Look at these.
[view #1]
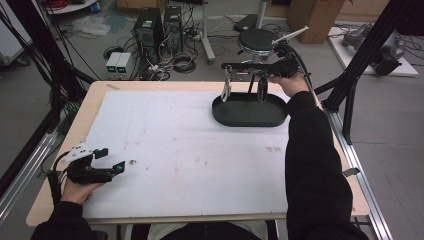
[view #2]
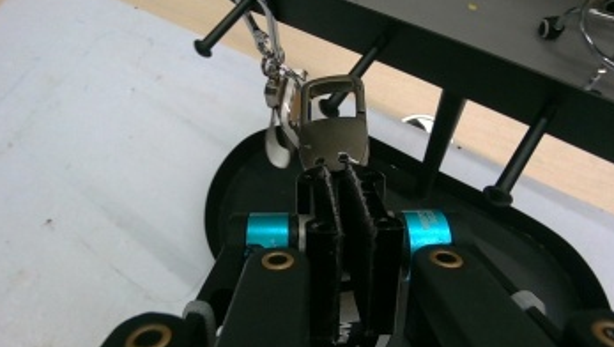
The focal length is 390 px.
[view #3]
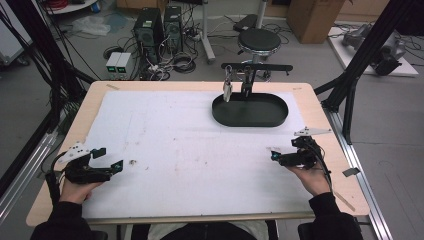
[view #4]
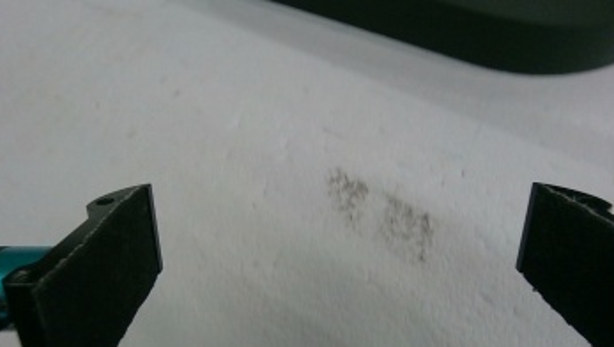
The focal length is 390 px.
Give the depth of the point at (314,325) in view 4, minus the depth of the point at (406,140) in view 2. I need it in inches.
-7.9 in

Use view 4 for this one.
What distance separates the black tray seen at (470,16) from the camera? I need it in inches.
~7.1 in

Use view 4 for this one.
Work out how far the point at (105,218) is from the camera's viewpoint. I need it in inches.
~2.9 in

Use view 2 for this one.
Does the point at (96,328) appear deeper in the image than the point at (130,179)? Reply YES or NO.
NO

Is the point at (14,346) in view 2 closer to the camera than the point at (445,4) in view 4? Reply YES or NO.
NO

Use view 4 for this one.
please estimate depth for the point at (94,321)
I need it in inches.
~2.6 in

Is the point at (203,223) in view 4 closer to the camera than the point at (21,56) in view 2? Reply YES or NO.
YES

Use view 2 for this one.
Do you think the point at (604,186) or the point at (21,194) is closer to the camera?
the point at (604,186)

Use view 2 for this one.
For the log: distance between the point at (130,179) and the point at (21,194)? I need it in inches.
~4.7 in

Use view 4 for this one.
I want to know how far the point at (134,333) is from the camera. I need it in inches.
~5.7 in

